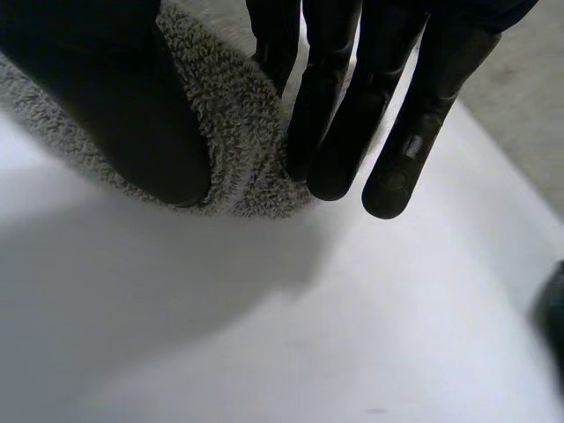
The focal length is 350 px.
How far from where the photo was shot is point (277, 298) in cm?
14.7

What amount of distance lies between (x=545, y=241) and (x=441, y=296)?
29.6 cm

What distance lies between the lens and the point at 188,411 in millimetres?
112

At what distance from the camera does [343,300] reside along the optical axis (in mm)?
168

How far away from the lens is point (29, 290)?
0.109m

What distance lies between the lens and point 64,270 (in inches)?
4.55

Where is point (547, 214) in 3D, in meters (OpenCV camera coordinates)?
(0.402, 0.009, 0.514)

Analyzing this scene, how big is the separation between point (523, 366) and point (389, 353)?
0.129 metres

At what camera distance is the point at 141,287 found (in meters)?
0.124

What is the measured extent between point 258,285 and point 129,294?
5.0cm

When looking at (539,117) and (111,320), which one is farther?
(539,117)

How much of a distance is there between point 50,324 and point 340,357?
111mm

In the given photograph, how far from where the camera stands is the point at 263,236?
0.528 ft

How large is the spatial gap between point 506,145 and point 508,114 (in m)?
0.052

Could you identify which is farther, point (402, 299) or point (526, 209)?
point (526, 209)

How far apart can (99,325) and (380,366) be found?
0.396 ft

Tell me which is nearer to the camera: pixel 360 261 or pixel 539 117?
pixel 360 261

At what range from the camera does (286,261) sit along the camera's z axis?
161mm

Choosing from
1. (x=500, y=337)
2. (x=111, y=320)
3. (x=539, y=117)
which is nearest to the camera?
(x=111, y=320)

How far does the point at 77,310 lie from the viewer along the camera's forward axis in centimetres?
11.3

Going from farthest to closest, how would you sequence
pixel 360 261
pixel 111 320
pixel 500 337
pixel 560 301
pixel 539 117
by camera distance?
pixel 539 117
pixel 560 301
pixel 500 337
pixel 360 261
pixel 111 320

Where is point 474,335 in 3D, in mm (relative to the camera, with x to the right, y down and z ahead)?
(123, 80, 216)

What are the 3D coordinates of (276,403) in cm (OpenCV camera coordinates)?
(-0.1, 7.2, 12.7)
